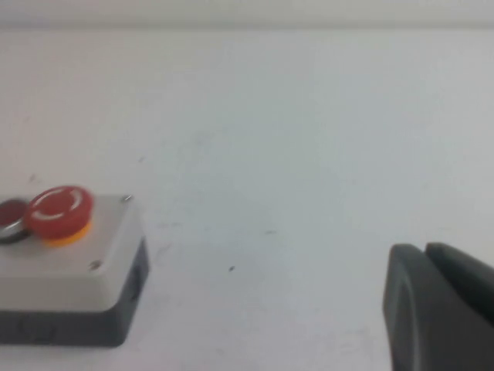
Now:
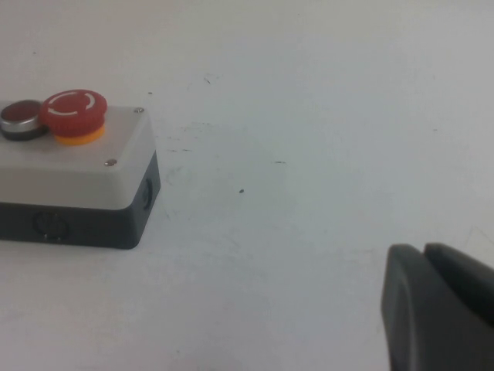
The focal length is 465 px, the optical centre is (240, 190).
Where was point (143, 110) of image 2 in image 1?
[130, 198]
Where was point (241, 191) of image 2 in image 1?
[232, 268]
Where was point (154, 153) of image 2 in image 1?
[142, 239]
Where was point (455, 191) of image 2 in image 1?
hidden
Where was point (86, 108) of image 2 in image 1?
[72, 208]
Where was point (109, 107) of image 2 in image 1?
[96, 200]
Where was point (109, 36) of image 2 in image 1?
[99, 100]
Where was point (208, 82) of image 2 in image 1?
[197, 147]
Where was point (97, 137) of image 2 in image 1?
[83, 236]
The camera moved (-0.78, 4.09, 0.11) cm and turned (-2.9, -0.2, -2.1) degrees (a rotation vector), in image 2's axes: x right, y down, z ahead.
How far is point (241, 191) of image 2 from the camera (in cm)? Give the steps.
Match in image 1: (232, 268)
Lens distortion: small
Corrected for the turn = (232, 268) rotated by (2.9, 0.2, 2.1) degrees = (231, 244)
Disparity in y = 244 - 191 = 53 px
Pixels from centre = 244 - 190 = 54 px
Depth = (focal length · move down - pixels from centre · move ahead) / disparity = (465 · 4.09 - 54 · 0.11) / 53 = (1901.85 - 5.94) / 53 = 1895.91 / 53 = 35.8 cm
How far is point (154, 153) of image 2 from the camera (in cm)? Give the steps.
Match in image 1: (142, 239)
Lens distortion: small
Corrected for the turn = (142, 239) rotated by (2.9, 0.2, 2.1) degrees = (143, 212)
Disparity in y = 212 - 153 = 59 px
Pixels from centre = 212 - 190 = 22 px
Depth = (focal length · move down - pixels from centre · move ahead) / disparity = (465 · 4.09 - 22 · 0.11) / 59 = (1901.85 - 2.42) / 59 = 1899.43 / 59 = 32.2 cm
